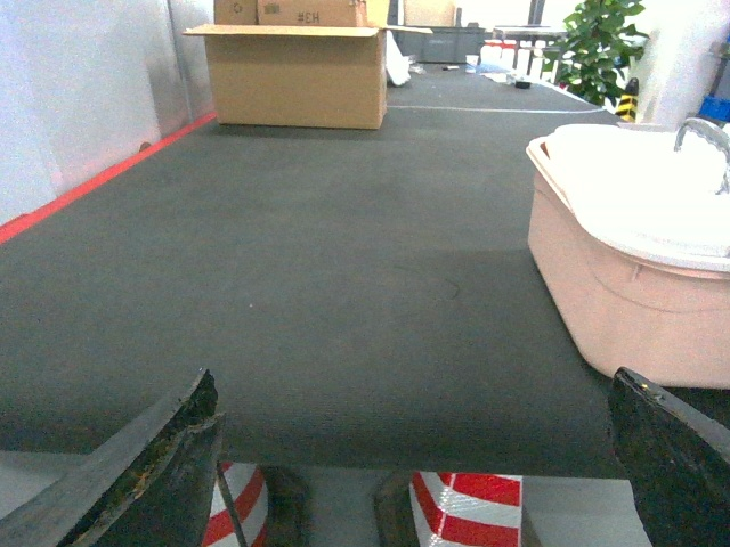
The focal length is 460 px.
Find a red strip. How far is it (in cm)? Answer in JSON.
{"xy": [495, 489], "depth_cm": 88.8}
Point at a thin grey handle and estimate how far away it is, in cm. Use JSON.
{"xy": [698, 125], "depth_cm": 41.9}
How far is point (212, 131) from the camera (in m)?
1.245
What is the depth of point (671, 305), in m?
0.344
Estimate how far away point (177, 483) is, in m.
0.079
